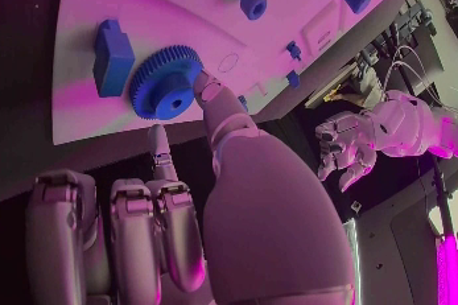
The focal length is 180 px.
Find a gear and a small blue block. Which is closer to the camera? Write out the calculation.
Gear: pixel (166, 82), depth ≈ 11.4 cm
Small blue block: pixel (114, 58), depth ≈ 6.2 cm
Comparison: 6.2 < 11.4
Closer to the camera: small blue block
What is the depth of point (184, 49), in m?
0.111
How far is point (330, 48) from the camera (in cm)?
28.4
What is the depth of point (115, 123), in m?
0.142
